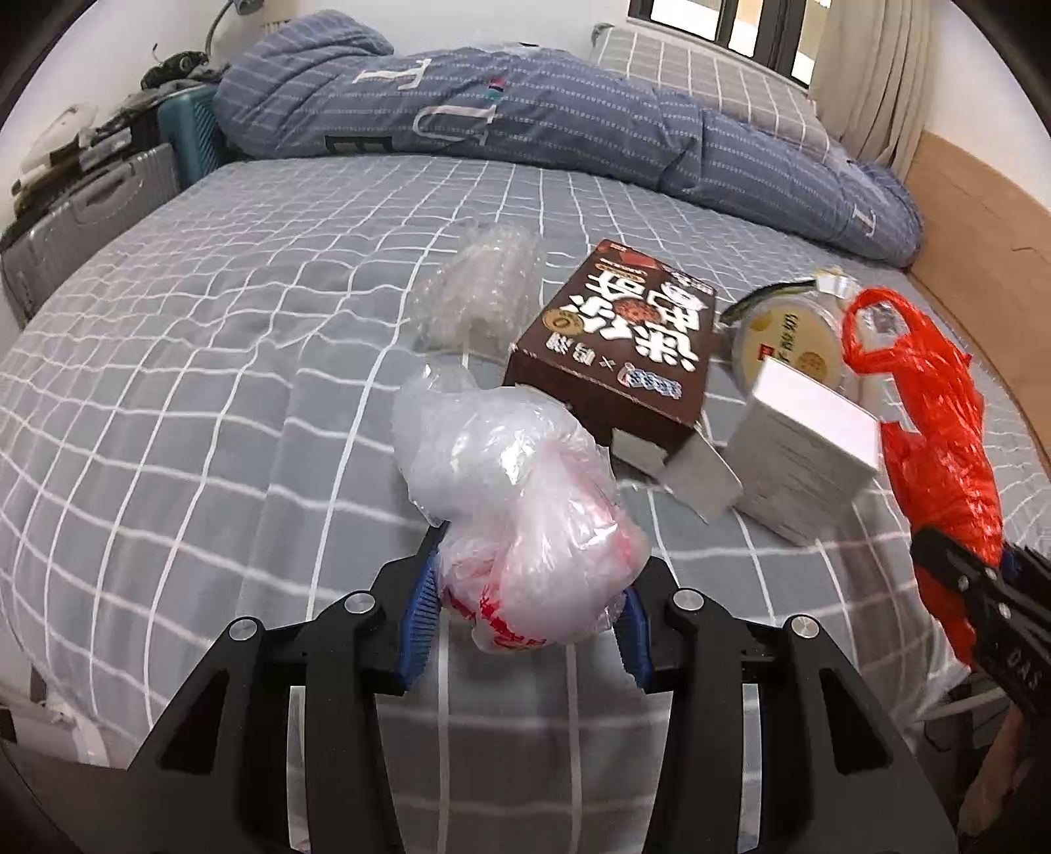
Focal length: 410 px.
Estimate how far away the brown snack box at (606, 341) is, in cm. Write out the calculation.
Actual size ≈ 9.0 cm
Edges: (540, 311), (706, 387)
Apparent size = sqrt((706 - 540)^2 + (387 - 311)^2) = 183 px
Distance = focal length * actual size / apparent size = 410 * 9.0 / 183 = 20.2 cm
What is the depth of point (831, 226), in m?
0.649
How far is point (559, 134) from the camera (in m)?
0.575
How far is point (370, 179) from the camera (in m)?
0.513
